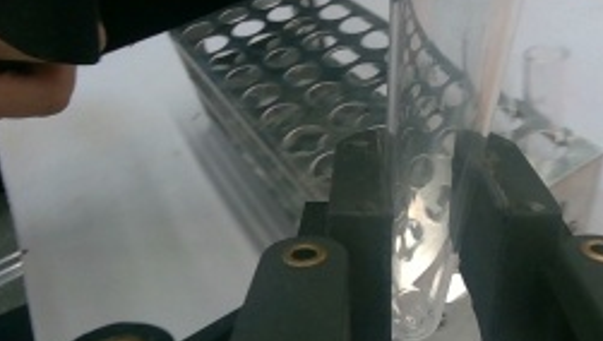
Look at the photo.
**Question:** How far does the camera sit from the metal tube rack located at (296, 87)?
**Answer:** 25.9 cm

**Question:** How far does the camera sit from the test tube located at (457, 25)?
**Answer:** 6.6 cm

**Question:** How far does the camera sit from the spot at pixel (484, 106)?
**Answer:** 7.5 cm

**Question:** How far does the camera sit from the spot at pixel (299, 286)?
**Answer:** 6.9 cm

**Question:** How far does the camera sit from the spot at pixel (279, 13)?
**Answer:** 32.3 cm

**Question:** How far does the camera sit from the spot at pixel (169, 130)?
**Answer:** 38.9 cm

